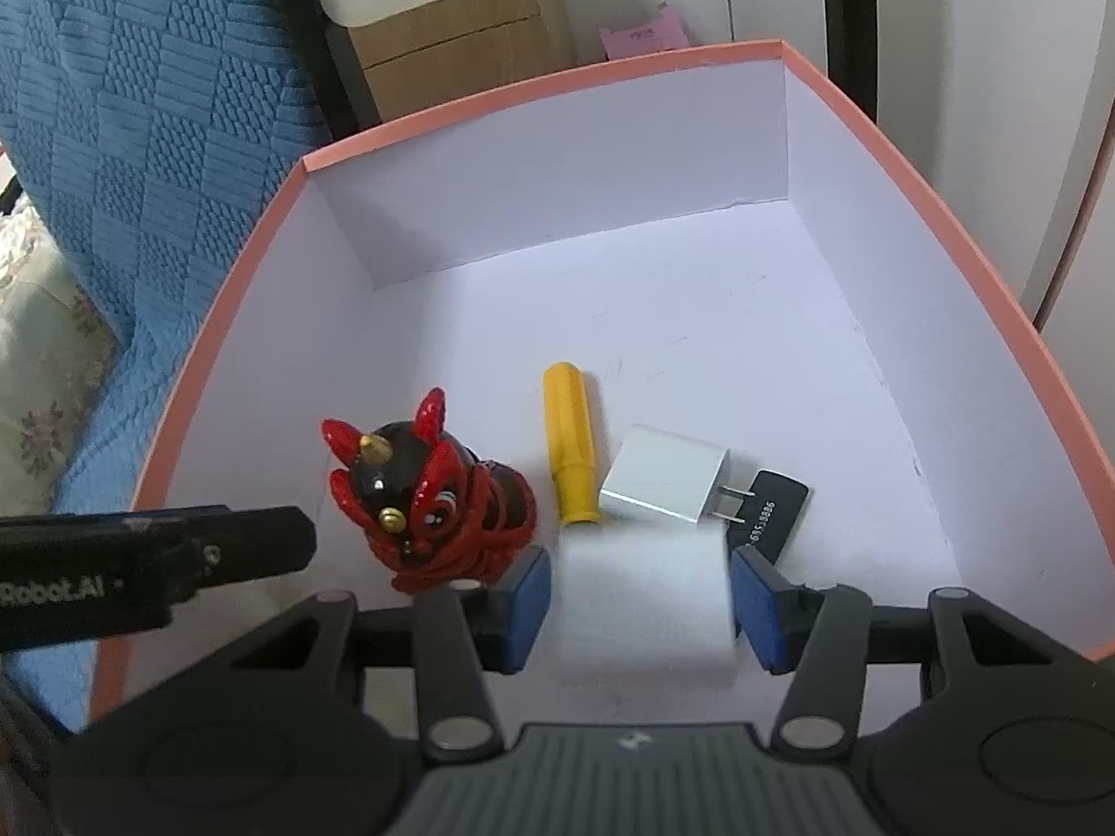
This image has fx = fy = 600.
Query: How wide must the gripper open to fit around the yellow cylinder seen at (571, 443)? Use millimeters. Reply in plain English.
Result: Edge to edge, the yellow cylinder seen at (571, 443) spans 22 millimeters.
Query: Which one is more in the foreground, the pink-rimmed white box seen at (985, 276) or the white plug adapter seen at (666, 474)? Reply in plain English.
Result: Between the pink-rimmed white box seen at (985, 276) and the white plug adapter seen at (666, 474), the lens is nearest to the pink-rimmed white box.
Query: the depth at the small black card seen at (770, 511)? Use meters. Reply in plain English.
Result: The range from the camera to the small black card seen at (770, 511) is 0.233 meters.
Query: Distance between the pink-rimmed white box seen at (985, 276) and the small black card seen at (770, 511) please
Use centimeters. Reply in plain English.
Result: Straight-line distance, the pink-rimmed white box seen at (985, 276) to the small black card seen at (770, 511): 12.3 centimeters.
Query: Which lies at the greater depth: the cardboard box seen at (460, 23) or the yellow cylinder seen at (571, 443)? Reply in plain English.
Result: Out of the cardboard box seen at (460, 23) and the yellow cylinder seen at (571, 443), the one further from the camera is the cardboard box.
